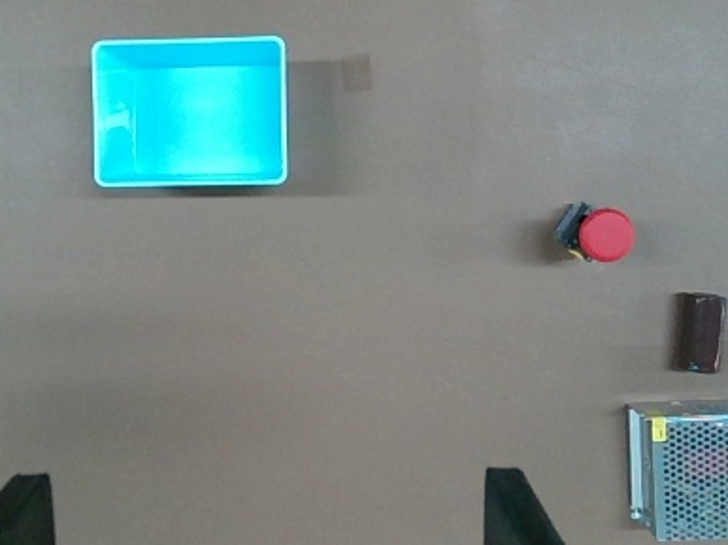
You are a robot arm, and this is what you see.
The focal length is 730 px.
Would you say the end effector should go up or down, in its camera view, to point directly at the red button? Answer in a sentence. In the camera picture, the jaws need to travel toward the red button by going up.
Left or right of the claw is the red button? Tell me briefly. Measured against the claw, the red button lies right.
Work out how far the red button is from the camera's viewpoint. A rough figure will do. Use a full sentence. The distance between the camera and the red button comes out to 0.53 meters.
